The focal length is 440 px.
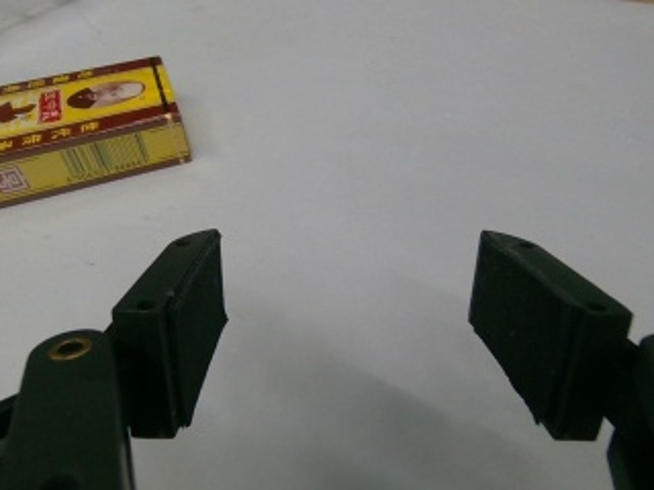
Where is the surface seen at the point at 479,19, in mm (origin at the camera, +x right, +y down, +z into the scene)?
(98, -146, 290)

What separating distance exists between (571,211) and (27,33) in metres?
0.34

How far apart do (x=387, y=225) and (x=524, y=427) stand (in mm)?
79

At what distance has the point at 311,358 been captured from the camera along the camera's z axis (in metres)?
0.13

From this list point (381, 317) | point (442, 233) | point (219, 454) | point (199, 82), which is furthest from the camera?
point (199, 82)

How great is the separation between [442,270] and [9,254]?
0.505 feet

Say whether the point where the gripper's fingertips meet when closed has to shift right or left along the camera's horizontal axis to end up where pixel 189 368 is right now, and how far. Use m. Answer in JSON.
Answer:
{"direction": "left", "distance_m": 0.028}

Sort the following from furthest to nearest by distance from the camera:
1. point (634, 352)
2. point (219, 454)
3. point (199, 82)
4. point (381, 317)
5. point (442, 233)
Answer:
point (199, 82) > point (442, 233) > point (381, 317) > point (219, 454) > point (634, 352)

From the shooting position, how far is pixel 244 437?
0.371 ft

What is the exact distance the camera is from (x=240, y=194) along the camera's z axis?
0.18 metres

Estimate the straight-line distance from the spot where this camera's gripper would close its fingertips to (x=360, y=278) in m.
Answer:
0.04

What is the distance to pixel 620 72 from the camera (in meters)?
0.24

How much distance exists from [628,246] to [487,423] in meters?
0.09

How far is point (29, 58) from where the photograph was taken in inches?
10.30

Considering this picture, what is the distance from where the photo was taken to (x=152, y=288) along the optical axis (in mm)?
73

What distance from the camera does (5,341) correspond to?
131mm

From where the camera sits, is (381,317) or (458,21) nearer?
(381,317)

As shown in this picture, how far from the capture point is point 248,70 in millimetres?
247

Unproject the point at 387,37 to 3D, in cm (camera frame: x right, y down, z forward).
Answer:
(3.7, -12.7, 27.3)

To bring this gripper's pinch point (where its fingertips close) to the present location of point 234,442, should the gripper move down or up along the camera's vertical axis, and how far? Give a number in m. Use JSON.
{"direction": "down", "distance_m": 0.042}

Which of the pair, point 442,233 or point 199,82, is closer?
point 442,233

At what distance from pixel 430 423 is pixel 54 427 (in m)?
0.09

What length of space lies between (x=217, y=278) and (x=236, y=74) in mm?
179

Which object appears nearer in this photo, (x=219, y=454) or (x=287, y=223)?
(x=219, y=454)

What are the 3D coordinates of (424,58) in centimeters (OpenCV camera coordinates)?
(5.5, -10.6, 25.4)

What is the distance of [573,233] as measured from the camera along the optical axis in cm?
16.2

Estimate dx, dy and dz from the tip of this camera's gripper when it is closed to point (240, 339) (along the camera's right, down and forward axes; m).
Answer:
(-0.030, 0.020, 0.020)
